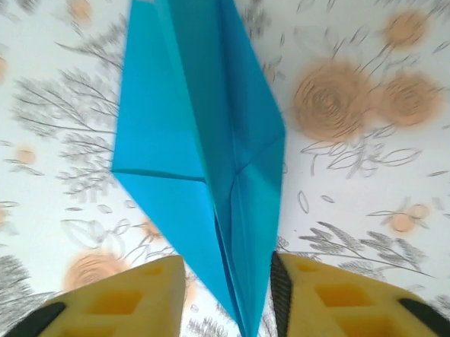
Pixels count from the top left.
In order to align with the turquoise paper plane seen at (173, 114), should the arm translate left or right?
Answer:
My answer: left.
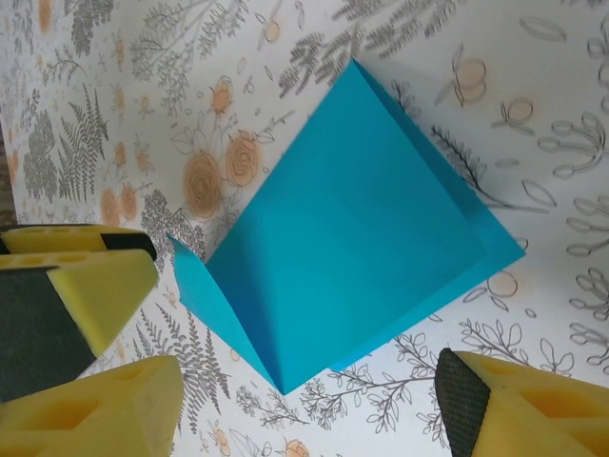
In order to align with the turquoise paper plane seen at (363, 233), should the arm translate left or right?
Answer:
My answer: right.
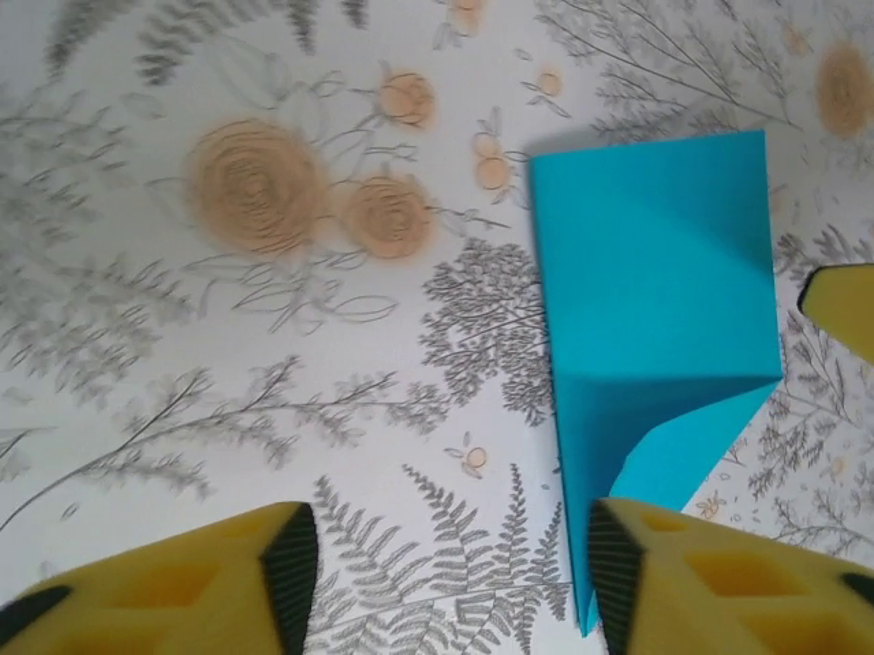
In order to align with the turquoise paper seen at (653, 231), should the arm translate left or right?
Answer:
My answer: right.
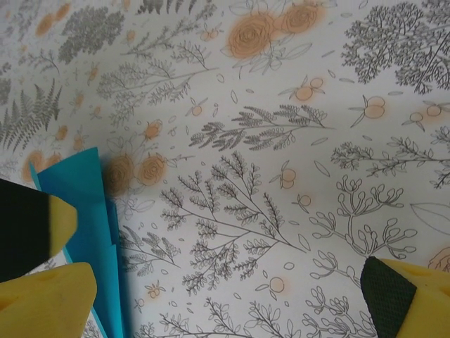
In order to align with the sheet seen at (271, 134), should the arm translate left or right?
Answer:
My answer: right.
